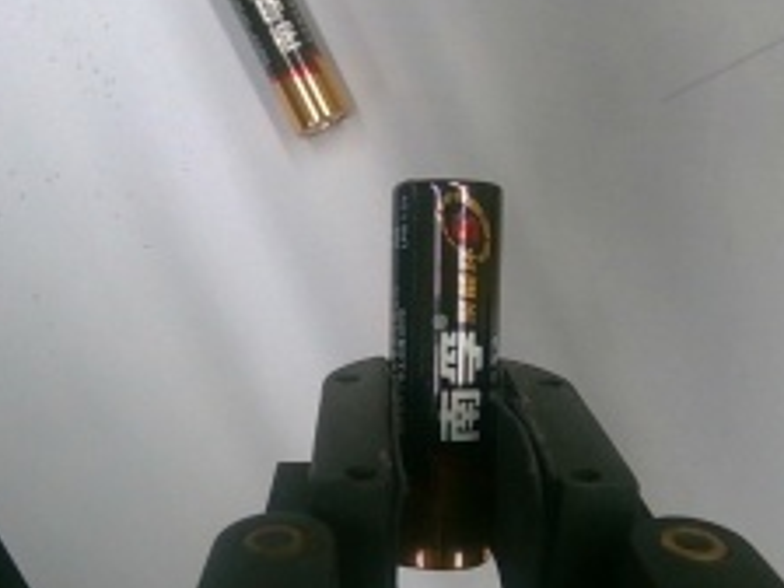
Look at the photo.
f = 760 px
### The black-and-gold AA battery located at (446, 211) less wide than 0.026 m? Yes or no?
Yes

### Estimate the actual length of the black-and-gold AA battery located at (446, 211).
5.2 cm

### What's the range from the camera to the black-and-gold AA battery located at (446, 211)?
9.7 cm

